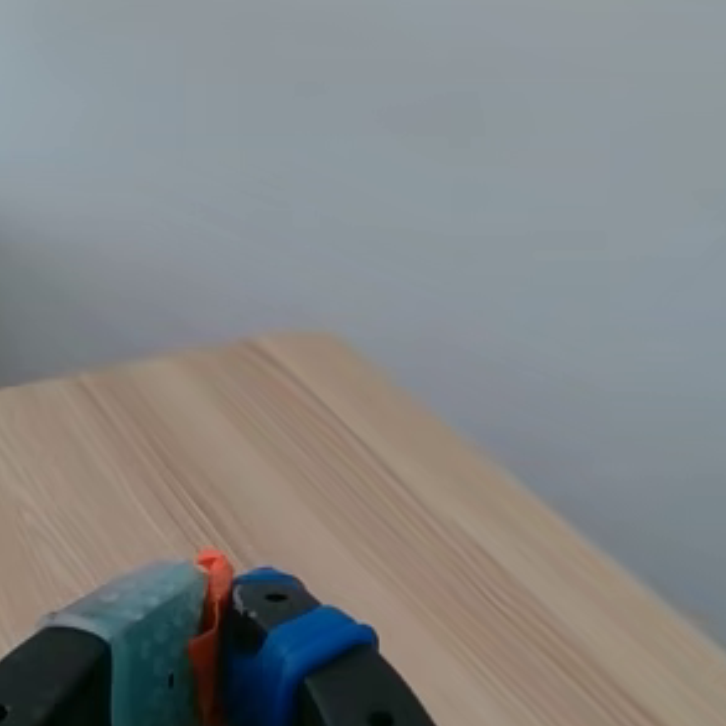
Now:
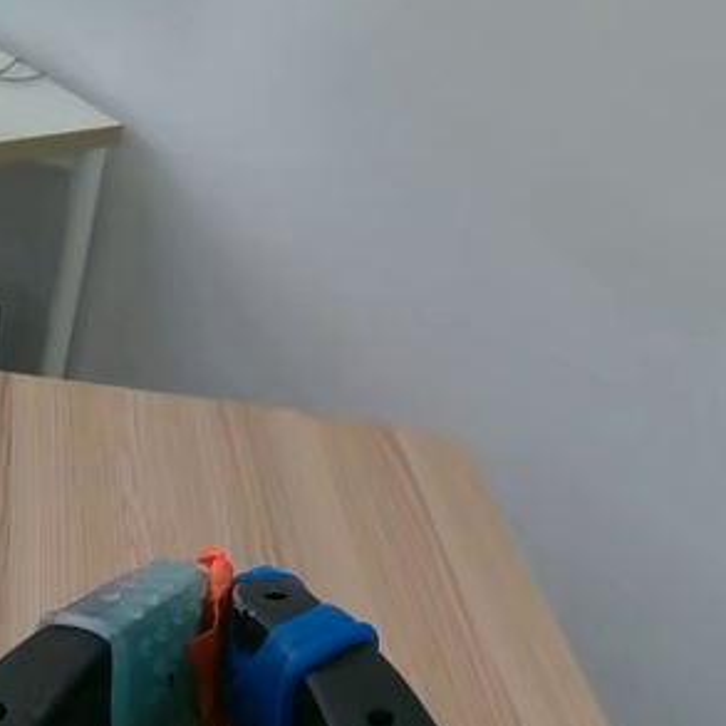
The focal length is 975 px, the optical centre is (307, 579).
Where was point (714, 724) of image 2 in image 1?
[672, 523]
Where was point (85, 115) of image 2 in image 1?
out of view
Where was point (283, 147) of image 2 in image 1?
[41, 118]
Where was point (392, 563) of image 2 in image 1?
[309, 462]
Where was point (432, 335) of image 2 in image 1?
[260, 251]
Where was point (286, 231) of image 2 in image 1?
[77, 203]
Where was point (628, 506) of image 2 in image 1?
[512, 344]
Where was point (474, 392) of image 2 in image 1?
[322, 291]
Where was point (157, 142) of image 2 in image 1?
out of view
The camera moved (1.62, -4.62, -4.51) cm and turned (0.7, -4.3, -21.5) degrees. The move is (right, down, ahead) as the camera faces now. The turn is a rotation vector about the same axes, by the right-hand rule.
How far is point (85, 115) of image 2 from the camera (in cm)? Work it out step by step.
Match in image 1: out of view, so can't triangulate
Depth ≈ 114.0 cm
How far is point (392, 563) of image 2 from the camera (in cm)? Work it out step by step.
Match in image 1: (309, 462)
Lens distortion: small
Without the rotation = (309, 462) rotated by (-0.7, 4.3, 21.5) degrees = (421, 496)
Disparity in y = 496 - 563 = -67 px
Pixels from centre = 496 - 579 = -83 px
Depth = (focal length · move down - pixels from centre · move ahead) / disparity = (975 · (-4.62) - (-83) · (-4.51)) / (-67) = (-4504.5 - 374.33) / (-67) = -4878.83 / (-67) = 72.8 cm
